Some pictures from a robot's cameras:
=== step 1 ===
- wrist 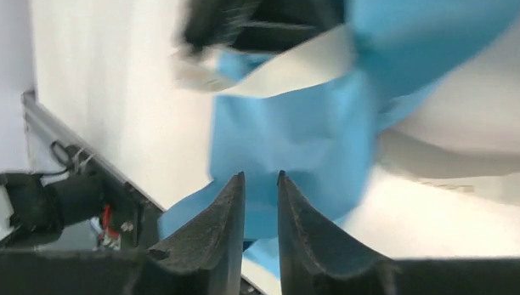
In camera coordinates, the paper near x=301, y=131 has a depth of 24.4 centimeters.
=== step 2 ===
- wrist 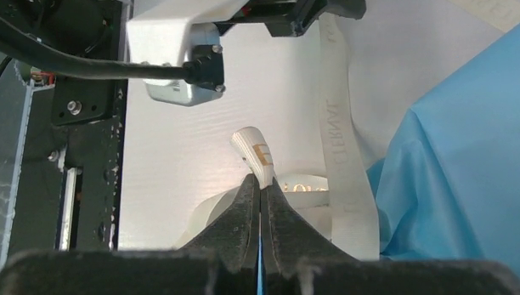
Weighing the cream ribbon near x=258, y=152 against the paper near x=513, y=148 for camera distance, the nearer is the cream ribbon.
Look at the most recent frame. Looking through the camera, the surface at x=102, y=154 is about 34.8 centimeters away.
